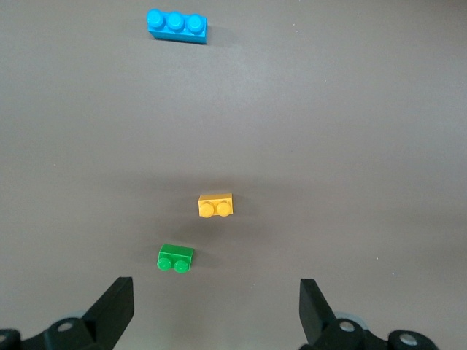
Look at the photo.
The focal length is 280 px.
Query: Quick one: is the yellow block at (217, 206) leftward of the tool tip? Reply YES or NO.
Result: YES
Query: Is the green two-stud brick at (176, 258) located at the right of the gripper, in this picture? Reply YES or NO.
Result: NO
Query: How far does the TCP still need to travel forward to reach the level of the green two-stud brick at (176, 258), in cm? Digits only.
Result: 35.7
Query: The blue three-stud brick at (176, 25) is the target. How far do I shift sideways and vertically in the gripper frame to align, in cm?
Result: left 8.4, then up 27.9
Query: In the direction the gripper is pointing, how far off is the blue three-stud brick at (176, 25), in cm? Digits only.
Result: 30.7
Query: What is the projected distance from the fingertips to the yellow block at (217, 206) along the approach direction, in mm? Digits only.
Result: 342
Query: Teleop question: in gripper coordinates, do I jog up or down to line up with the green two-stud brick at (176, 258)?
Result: down
